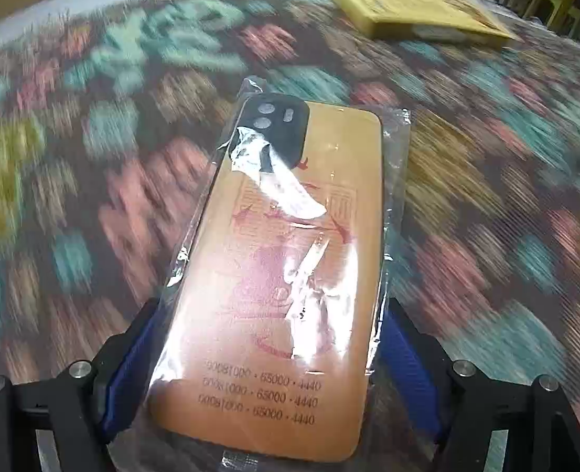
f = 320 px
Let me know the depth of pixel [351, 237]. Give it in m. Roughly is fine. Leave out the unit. 0.12
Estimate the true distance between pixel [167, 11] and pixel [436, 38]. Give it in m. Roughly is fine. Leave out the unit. 0.23
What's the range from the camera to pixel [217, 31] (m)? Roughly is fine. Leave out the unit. 0.20
